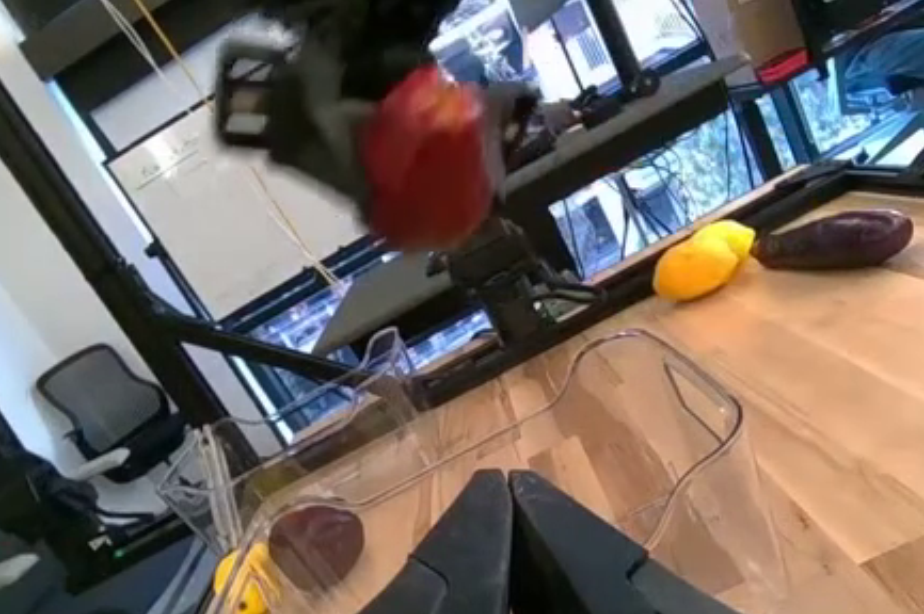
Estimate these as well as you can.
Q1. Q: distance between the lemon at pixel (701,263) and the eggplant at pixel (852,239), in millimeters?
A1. Approx. 136 millimeters

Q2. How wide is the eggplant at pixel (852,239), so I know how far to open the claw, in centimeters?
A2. Approx. 4.6 centimeters

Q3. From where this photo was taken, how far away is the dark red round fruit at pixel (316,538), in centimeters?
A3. Approx. 53.5 centimeters

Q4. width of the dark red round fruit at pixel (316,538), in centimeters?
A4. Approx. 7.0 centimeters

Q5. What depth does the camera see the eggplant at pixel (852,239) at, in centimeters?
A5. Approx. 54.4 centimeters

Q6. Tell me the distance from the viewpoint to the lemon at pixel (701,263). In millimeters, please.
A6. Approx. 653 millimeters

